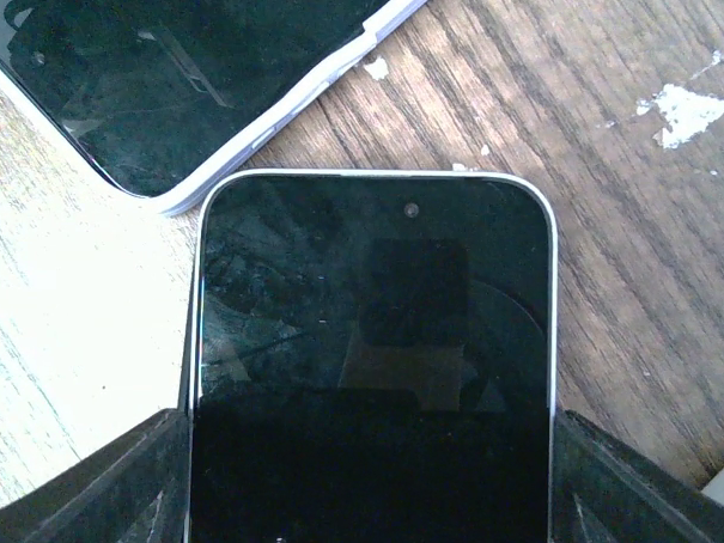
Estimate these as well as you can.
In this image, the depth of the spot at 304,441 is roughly 3.5 inches.
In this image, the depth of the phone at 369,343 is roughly 3.5 inches.
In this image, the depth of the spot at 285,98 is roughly 4.0 inches.
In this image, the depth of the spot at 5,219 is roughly 4.5 inches.
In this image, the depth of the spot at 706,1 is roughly 4.5 inches.
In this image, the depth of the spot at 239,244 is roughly 3.6 inches.
